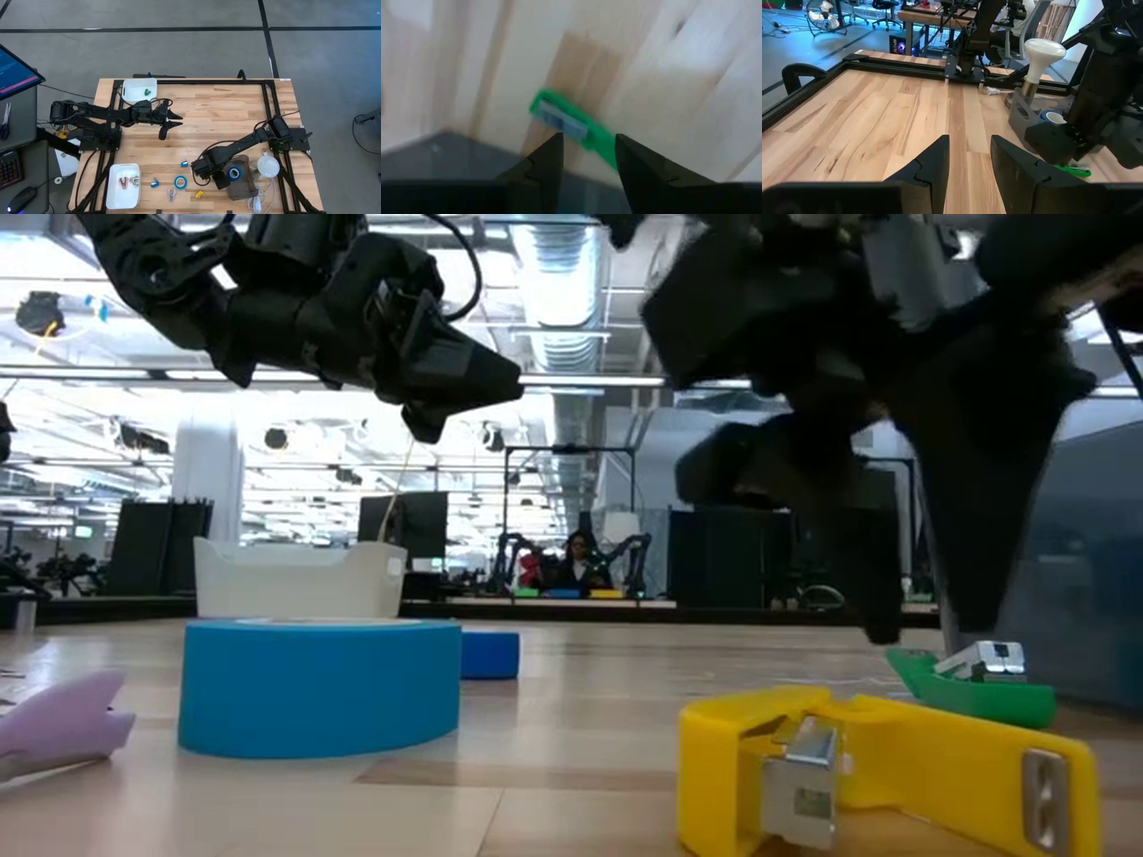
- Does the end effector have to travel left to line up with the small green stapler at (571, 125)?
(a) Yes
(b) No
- (a)
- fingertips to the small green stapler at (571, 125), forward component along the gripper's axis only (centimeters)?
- 0.7 cm
